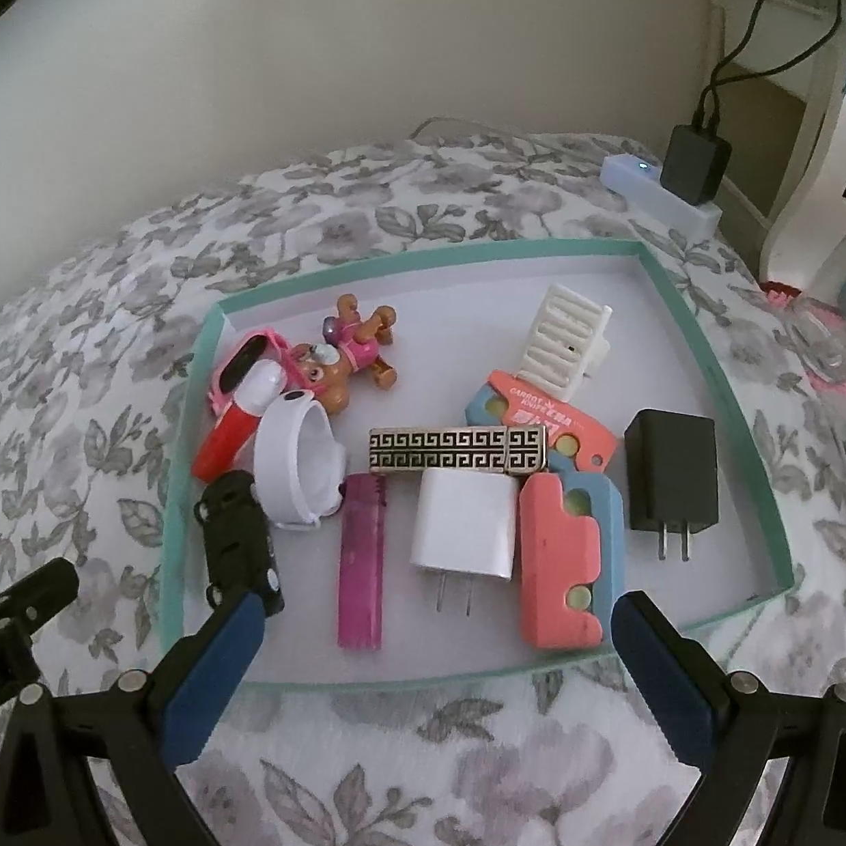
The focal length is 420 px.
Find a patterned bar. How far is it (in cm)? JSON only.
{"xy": [457, 448], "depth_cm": 18.0}
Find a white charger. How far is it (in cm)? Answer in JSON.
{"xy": [465, 527], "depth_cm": 16.6}
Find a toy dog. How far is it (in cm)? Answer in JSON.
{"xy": [345, 360], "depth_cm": 21.0}
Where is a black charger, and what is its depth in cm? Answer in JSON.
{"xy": [672, 475], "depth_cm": 16.4}
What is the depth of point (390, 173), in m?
0.344
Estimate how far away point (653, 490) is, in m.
0.164
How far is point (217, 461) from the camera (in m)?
0.196
